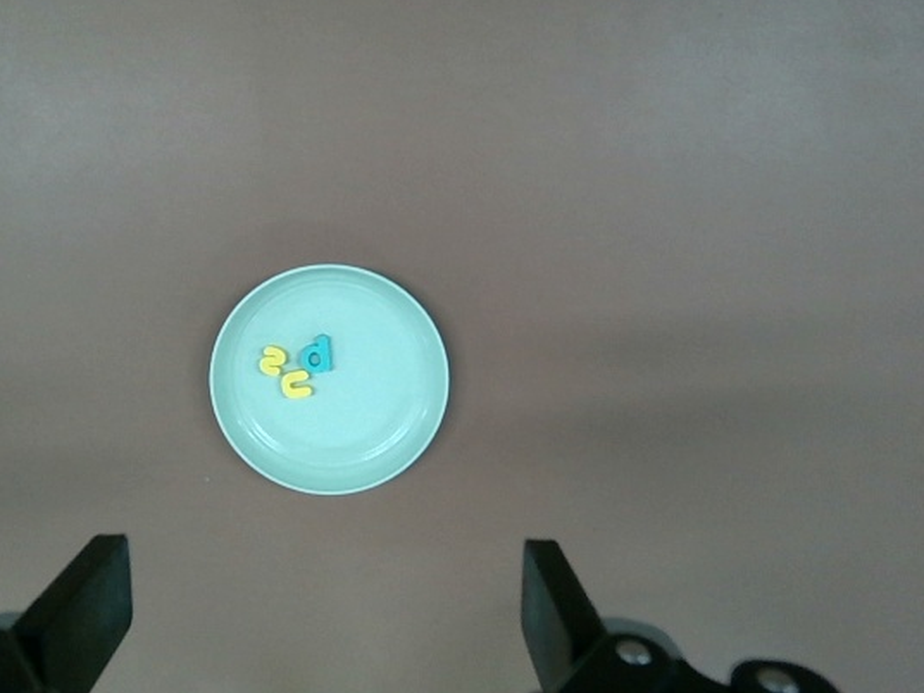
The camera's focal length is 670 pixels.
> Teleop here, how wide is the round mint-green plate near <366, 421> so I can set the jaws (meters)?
0.20 m
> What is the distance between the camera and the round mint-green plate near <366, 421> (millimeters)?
582 mm
